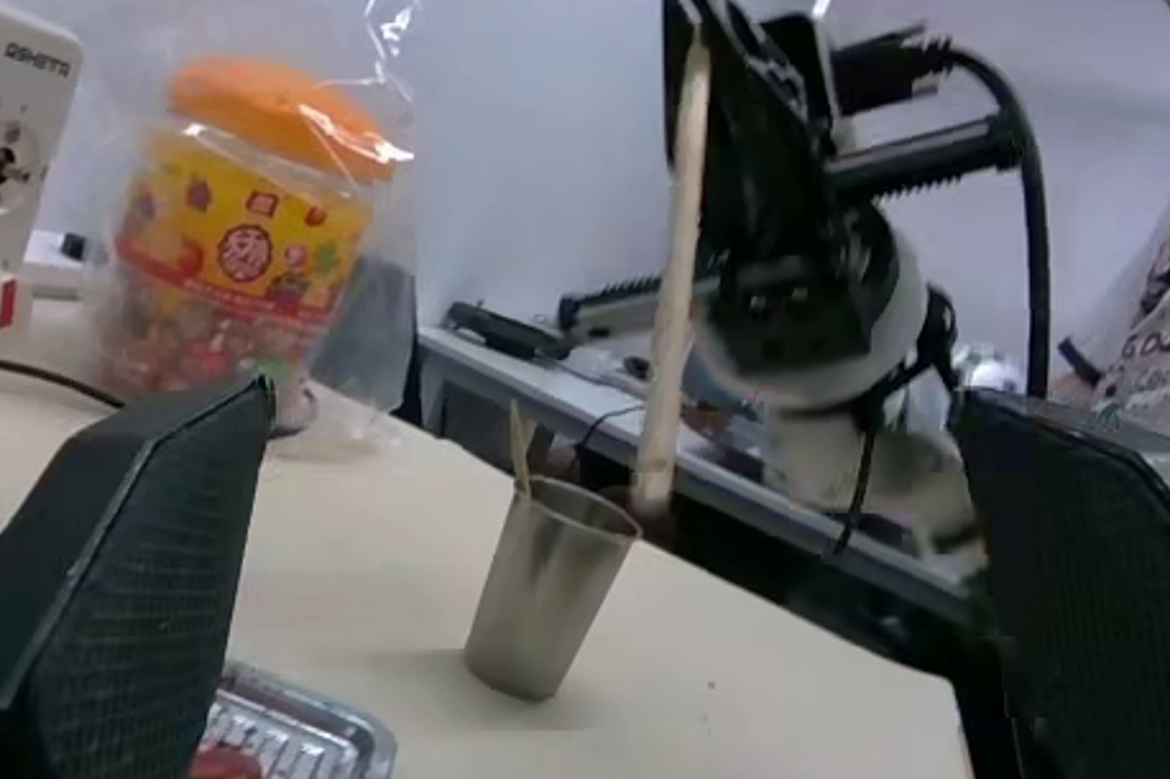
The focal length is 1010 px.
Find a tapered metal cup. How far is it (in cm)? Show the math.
Position in the image: (547, 588)
Opposite edges: (488, 682), (589, 490)
Apparent size = √((589 − 488)² + (682 − 490)²) = 217 px
Physical size ≈ 9.7 cm
Distance = focal length × physical size ÷ apparent size = 1010 × 9.7 ÷ 217 = 45.1 cm
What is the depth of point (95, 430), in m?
0.078
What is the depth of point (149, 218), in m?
0.610
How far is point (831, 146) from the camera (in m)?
0.261
